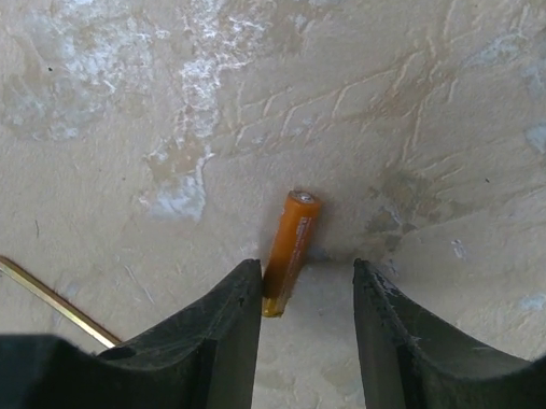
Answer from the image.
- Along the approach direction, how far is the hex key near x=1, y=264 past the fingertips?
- ~1.7 centimetres.
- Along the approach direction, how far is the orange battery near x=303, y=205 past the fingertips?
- ~1.1 centimetres.
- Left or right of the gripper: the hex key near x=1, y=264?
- Left.
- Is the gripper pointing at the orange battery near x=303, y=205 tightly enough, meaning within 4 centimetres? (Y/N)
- Y.
